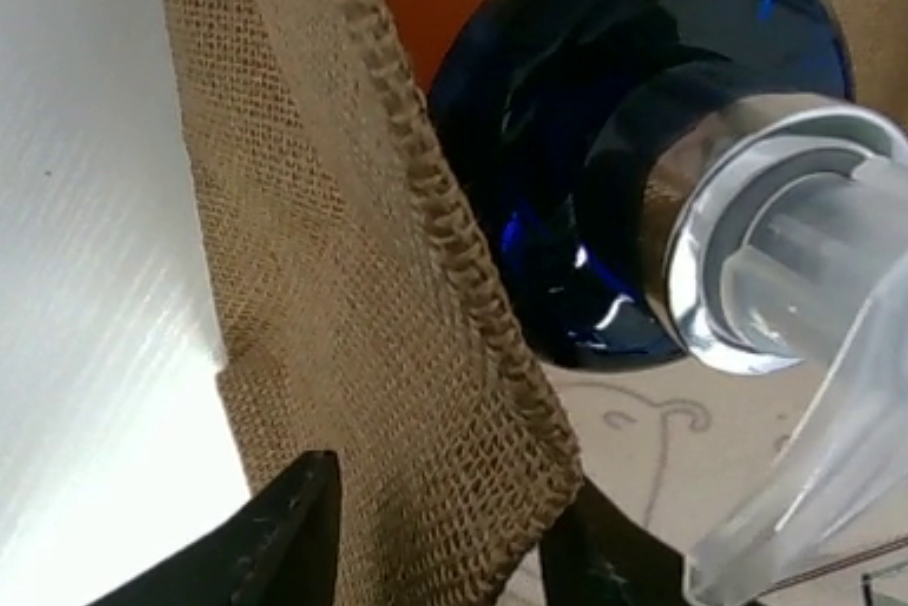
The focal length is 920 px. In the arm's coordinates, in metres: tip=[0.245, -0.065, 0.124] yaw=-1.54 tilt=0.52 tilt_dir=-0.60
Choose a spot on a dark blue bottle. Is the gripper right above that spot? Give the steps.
Dark blue bottle: at (604, 48)
Where the gripper would land: (303, 254)
Gap right in the image ≈ 0.012 m
Gap up in the image ≈ 0.069 m
Image right, in the arm's axes = (cos(yaw), sin(yaw)) = (cos(-1.54), sin(-1.54)) = (0.031, -1.000)
Image up, in the arm's axes = (-sin(yaw), cos(yaw)) = (1.000, 0.031)
Move = gap right · image right + gap up · image up = 0.012 · (0.031, -1.000) + 0.069 · (1.000, 0.031) = (0.069, -0.010) m
New position = tip + move = (0.245, -0.065) + (0.069, -0.010) = (0.314, -0.075) m
Distance to move = √(0.069² + (-0.010)²) = 0.070 m
Lined up (within 0.02 m)? 0.070 ≥ 0.02, so no
